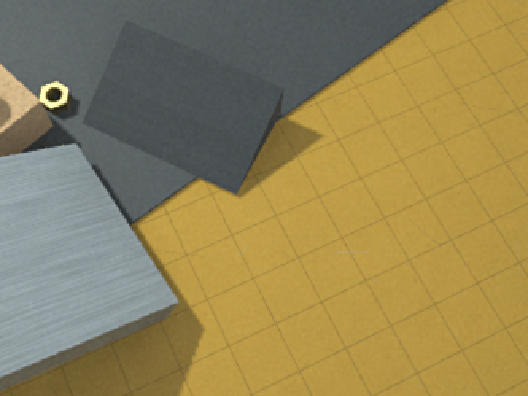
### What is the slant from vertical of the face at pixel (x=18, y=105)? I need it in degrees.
Around 89°

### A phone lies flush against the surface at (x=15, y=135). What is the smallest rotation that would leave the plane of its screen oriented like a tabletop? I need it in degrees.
Around 90°

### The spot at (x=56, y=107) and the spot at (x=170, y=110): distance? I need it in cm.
Around 8 cm

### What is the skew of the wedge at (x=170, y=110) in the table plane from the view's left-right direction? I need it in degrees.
Around 26°

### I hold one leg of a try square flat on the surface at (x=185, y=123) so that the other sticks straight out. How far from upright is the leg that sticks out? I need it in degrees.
Around 26°

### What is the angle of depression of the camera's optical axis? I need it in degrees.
Around 67°

